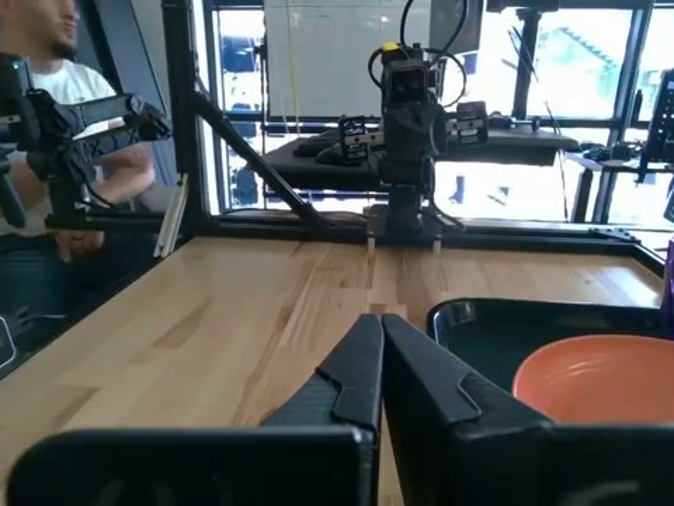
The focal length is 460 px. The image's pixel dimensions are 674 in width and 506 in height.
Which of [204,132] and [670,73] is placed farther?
[670,73]

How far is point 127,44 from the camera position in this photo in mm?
2656

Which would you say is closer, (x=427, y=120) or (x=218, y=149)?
(x=427, y=120)

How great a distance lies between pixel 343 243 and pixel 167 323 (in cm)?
34.2

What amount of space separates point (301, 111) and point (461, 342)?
113.13 inches

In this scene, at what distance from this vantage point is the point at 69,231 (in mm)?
842

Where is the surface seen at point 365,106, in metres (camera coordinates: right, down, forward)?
(0.192, -0.976, 3.026)

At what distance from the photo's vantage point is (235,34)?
10.585 feet

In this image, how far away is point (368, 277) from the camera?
63.2cm

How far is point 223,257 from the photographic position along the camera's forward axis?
0.692 m

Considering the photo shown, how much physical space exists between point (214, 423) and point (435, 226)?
514mm

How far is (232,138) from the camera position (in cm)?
74.2

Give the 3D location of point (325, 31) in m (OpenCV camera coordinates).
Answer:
(-0.077, -1.417, 2.907)

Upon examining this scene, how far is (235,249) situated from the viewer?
0.734 m

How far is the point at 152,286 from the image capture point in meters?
0.595

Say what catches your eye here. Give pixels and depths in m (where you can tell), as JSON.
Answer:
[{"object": "person", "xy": [2, 270]}, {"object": "plate", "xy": [648, 380], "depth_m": 0.389}]

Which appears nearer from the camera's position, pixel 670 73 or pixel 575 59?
pixel 670 73

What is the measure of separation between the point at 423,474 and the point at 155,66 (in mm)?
3195
